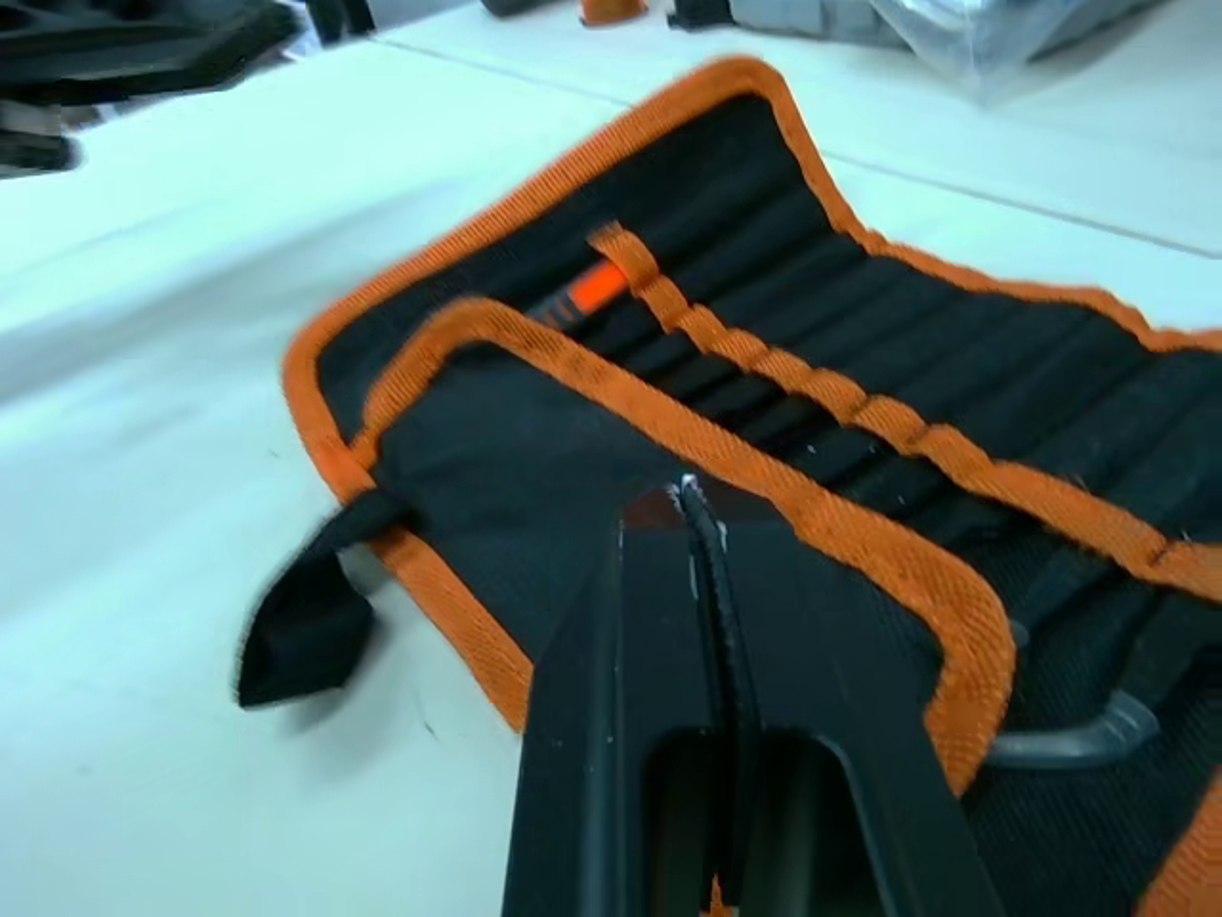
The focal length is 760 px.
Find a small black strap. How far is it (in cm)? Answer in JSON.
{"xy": [312, 629], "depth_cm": 13.8}
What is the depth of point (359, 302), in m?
0.20
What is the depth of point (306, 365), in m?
0.20
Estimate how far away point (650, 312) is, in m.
0.20
